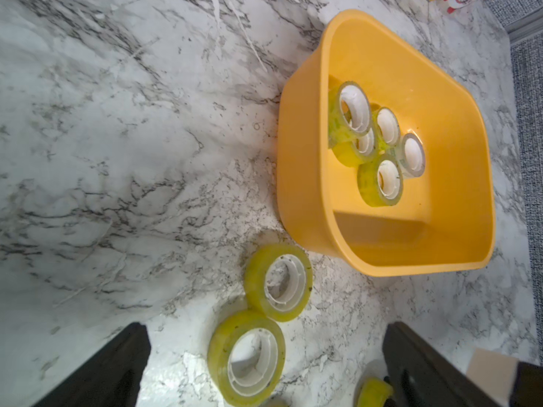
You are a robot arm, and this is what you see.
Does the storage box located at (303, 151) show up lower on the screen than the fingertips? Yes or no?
No.
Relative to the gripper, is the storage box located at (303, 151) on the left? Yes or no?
No
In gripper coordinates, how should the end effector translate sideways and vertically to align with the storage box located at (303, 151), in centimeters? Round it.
Right 2 centimeters / up 4 centimeters.
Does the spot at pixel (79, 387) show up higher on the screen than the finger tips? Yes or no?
No.
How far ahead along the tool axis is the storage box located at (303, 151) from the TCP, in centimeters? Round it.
About 8 centimeters.
